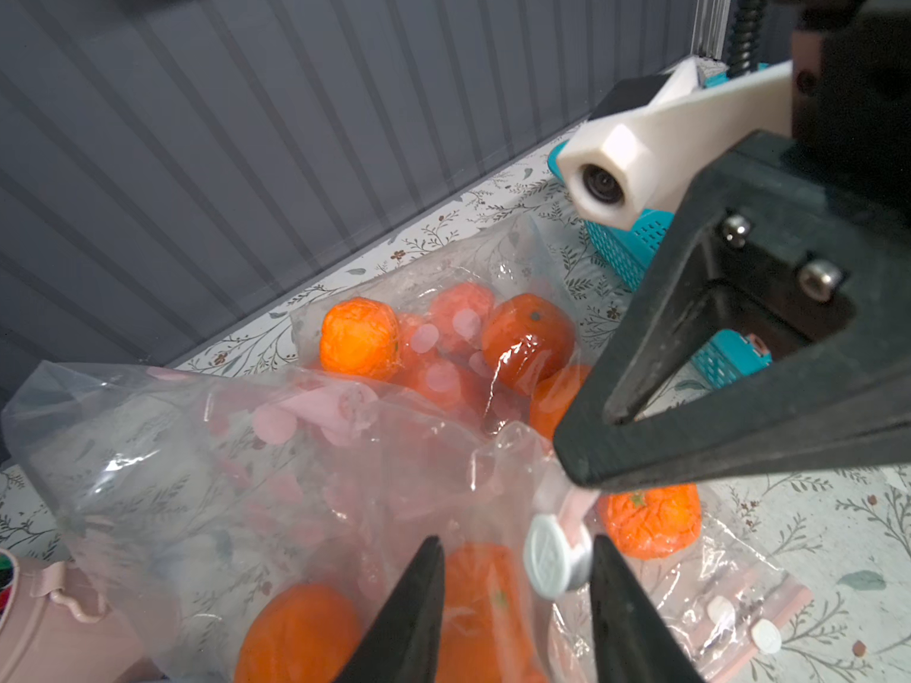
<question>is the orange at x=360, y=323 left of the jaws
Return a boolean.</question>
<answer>true</answer>
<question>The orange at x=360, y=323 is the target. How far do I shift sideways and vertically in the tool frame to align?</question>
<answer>10.9 cm to the left, 3.8 cm down</answer>
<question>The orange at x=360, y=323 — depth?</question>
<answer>~28.6 cm</answer>
